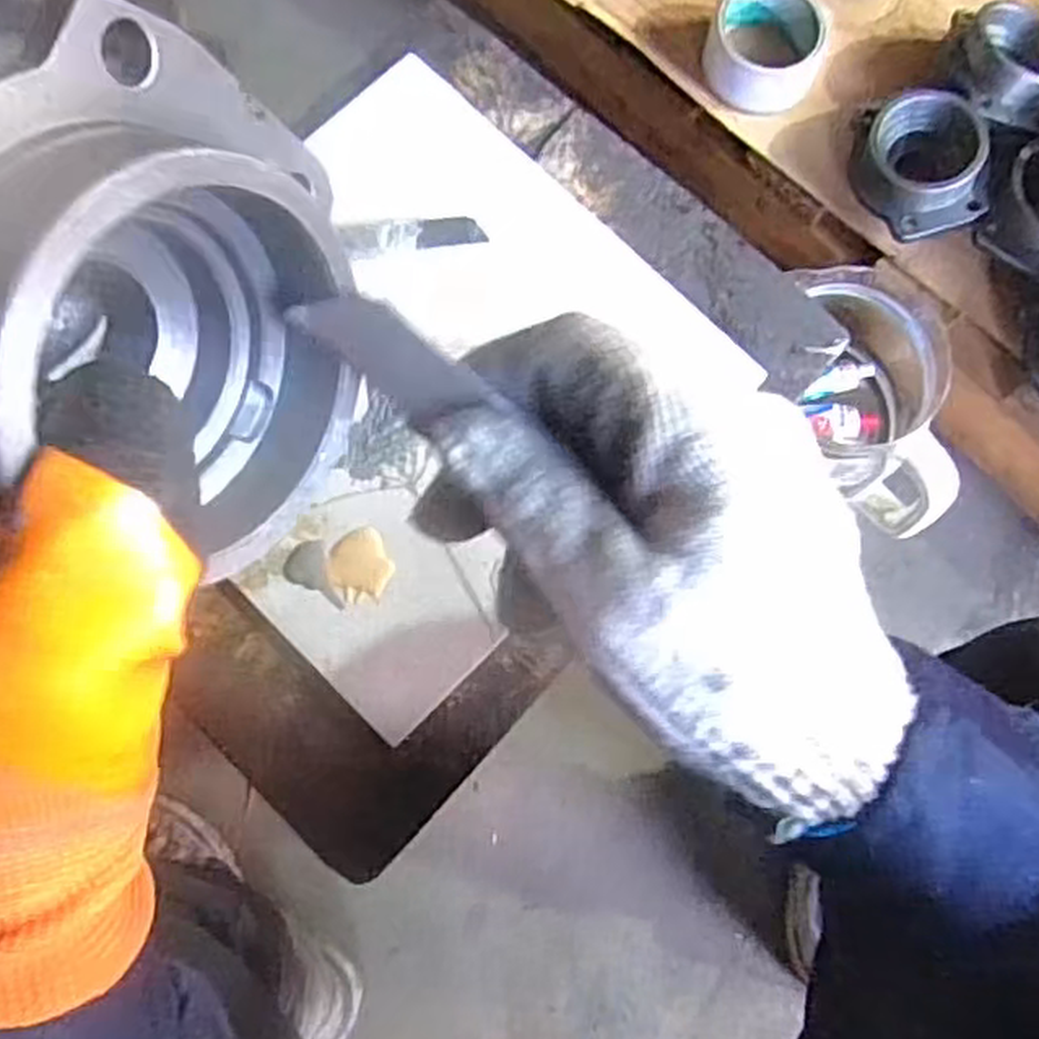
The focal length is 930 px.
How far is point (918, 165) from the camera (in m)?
0.70
